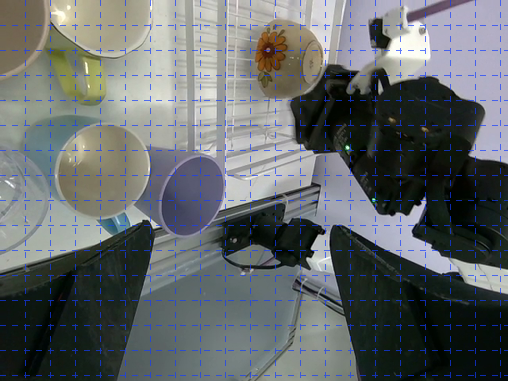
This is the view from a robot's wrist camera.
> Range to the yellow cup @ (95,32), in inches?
10.3 inches
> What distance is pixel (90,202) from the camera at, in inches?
10.7 inches
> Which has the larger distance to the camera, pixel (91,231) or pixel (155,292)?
pixel (155,292)
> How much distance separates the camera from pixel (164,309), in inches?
20.0 inches
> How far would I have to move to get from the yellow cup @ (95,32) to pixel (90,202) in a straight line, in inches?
5.7 inches
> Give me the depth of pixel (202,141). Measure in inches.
18.6 inches
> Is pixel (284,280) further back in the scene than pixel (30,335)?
yes
